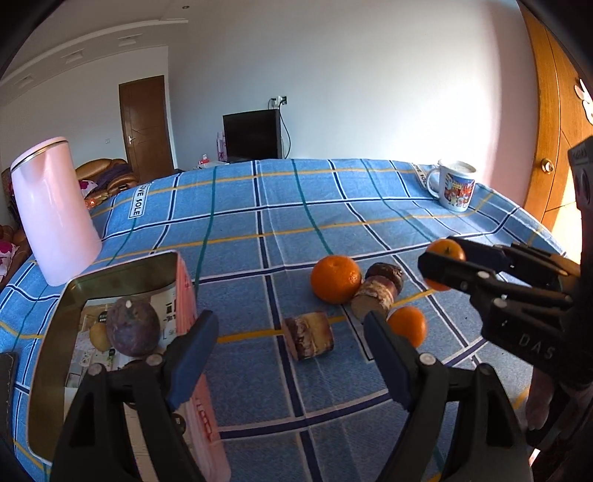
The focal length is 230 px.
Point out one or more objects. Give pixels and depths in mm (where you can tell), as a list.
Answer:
- pink rectangular metal tin (185, 297)
- dark purple round fruit (133, 328): 133 mm

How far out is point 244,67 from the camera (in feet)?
5.080

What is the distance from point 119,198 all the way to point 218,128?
237.5cm

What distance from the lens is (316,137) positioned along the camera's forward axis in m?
1.439

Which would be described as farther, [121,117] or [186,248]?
[121,117]

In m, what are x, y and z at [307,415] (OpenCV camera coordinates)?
(0.011, 0.104, 0.119)

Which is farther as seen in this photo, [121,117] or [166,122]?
[166,122]

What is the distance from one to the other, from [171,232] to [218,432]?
0.297 metres

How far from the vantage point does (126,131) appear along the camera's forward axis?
276.2cm

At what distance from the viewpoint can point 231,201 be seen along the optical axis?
371 mm

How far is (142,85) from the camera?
8.279ft

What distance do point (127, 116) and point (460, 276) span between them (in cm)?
455.7

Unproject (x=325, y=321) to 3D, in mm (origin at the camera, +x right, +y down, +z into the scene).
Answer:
(24, 46, 149)

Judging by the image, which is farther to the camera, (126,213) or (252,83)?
(252,83)

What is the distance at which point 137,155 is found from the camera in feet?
10.260

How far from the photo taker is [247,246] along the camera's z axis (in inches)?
11.11

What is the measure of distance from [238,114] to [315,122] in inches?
27.96

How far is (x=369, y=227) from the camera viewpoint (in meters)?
0.320
